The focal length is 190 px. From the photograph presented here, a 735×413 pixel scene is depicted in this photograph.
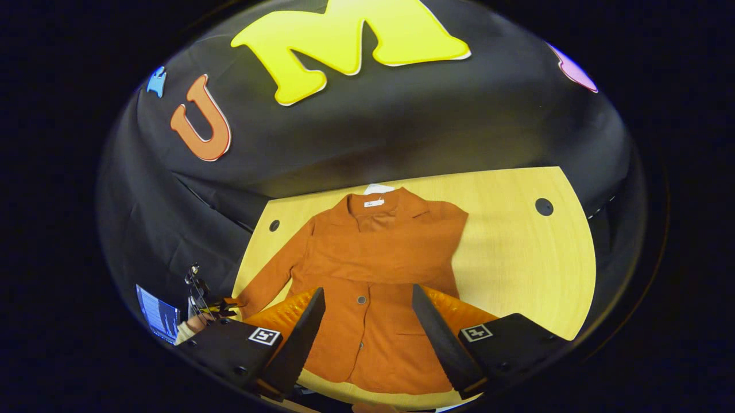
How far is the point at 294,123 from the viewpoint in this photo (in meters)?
0.31

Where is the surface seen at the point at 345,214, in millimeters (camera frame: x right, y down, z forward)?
(-61, 11, 497)

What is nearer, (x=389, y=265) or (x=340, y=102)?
(x=340, y=102)

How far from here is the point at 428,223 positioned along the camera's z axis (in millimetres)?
391

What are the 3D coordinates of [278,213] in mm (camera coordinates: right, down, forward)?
(-356, 12, 672)

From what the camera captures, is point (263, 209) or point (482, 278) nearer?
point (482, 278)

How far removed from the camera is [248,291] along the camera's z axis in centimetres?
48.2

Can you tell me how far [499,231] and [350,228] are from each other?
0.36m

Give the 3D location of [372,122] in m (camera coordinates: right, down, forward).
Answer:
(0.008, -0.186, 0.305)

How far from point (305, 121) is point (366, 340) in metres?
0.51

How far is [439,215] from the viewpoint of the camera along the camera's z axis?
0.39 metres

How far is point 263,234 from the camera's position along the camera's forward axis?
63.4 cm

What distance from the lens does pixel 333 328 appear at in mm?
318

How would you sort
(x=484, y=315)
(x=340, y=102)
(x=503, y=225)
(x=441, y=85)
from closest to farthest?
(x=484, y=315)
(x=441, y=85)
(x=340, y=102)
(x=503, y=225)

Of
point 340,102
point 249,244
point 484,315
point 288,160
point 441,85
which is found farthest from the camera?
point 249,244

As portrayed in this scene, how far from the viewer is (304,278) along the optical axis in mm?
427

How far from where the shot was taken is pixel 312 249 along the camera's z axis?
46.0 centimetres

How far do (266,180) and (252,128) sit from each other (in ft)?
0.73

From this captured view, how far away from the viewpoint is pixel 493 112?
0.23 meters

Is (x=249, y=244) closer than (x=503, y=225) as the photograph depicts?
No

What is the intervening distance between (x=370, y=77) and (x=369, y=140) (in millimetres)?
152

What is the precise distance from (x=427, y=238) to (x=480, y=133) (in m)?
0.28

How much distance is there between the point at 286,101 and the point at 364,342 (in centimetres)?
55.0
